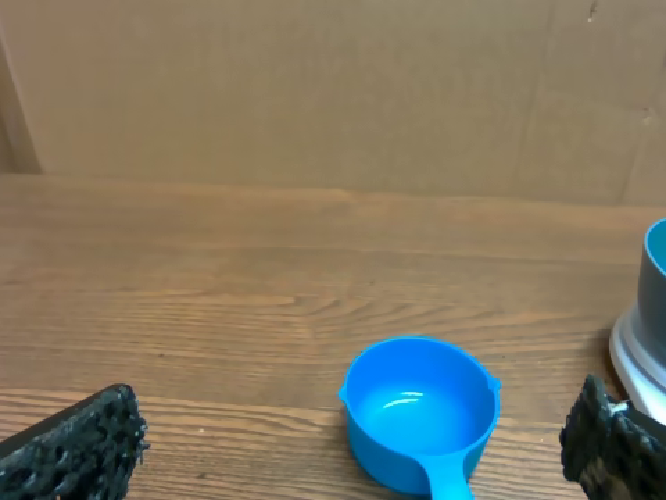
1. What's the distance from my viewpoint to the spot at (77, 159)? (in metres) Tell me briefly.
It's 0.648 meters away.
2. Determine whether the spot at (386, 293) is positioned farther from the camera than the spot at (496, 197). (Y/N)
N.
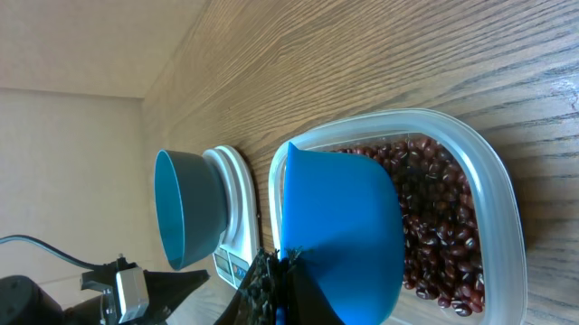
3. What's the distance from my viewpoint to the spot at (134, 216)? (in metres) Tell me briefly.
It's 1.083 meters away.
4. Determine whether the spot at (241, 257) is positioned farther from the camera than the spot at (44, 171). (Y/N)
N.
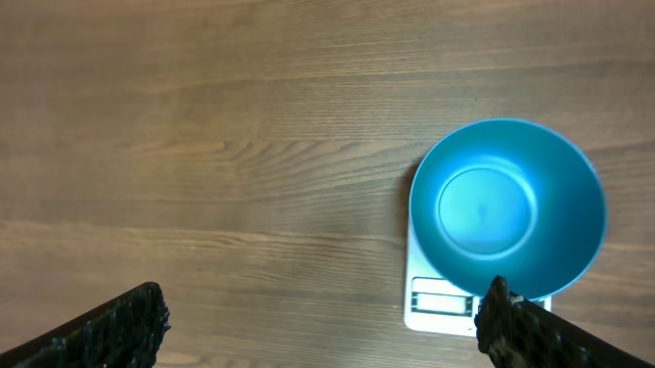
5. What's the distance from my viewpoint to the spot at (569, 151)? (in metres) Tell me briefly.
It's 0.298 meters away.
6. Determine whether the spot at (118, 300) is positioned farther from the camera than the spot at (513, 82). (Y/N)
N.
